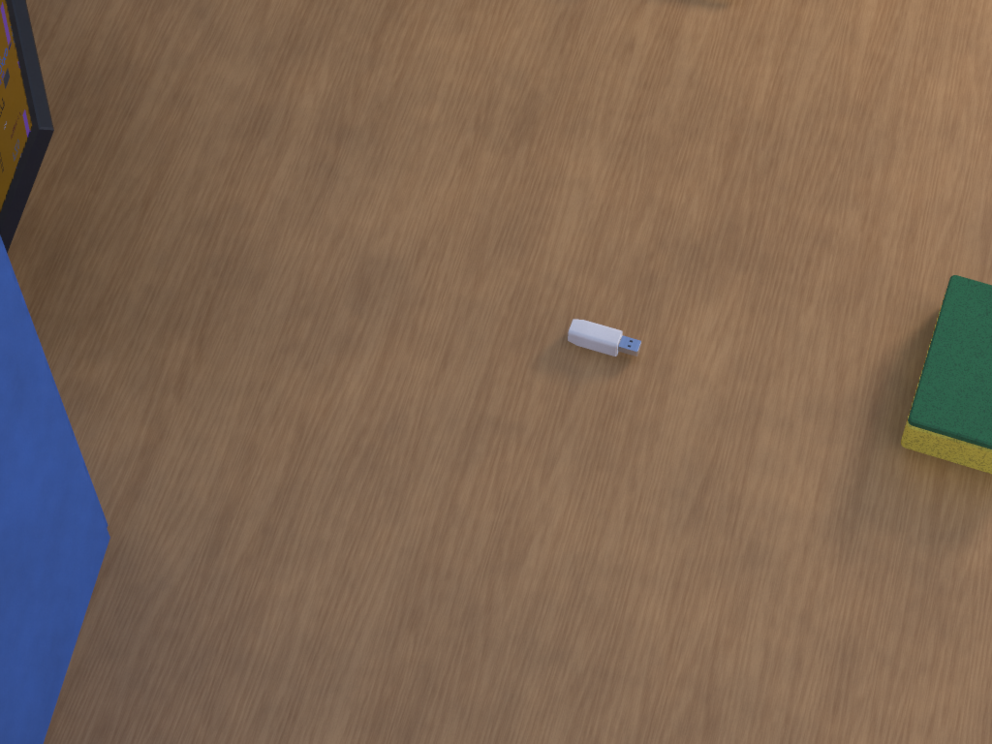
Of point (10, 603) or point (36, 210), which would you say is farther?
point (36, 210)

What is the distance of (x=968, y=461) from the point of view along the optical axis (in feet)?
3.804

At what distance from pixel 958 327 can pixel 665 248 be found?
184 millimetres

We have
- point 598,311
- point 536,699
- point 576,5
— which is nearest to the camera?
point 536,699

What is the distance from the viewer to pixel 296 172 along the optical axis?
1278mm

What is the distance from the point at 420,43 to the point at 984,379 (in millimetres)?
428

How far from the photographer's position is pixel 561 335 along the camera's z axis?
47.81 inches

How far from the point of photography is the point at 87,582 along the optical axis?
1117mm

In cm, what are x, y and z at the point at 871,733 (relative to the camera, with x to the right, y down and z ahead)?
(19.9, 19.1, 108.3)

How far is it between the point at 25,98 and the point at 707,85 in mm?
454

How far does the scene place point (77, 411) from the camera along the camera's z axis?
119.0 cm

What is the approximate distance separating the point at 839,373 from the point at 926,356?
0.051 m

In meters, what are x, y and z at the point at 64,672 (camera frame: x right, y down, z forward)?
(-0.232, 0.162, 1.101)

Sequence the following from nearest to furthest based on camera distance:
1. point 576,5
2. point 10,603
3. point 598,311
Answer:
point 10,603, point 598,311, point 576,5

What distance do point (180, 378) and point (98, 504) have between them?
10.7 cm

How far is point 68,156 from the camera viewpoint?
1286 millimetres

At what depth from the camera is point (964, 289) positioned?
119.1 centimetres

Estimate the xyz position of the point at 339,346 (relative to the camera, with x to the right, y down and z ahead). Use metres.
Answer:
(-0.093, -0.015, 1.212)

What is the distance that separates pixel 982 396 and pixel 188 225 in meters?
0.486

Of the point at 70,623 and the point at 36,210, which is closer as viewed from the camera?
the point at 70,623

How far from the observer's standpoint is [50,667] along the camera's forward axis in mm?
1076

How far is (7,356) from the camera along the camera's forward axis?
93.4 centimetres

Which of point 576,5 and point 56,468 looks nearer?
point 56,468
